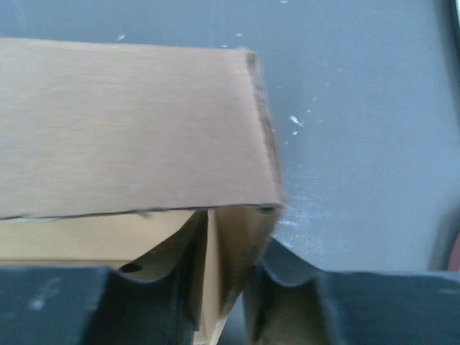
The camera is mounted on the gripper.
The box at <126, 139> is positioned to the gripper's left.
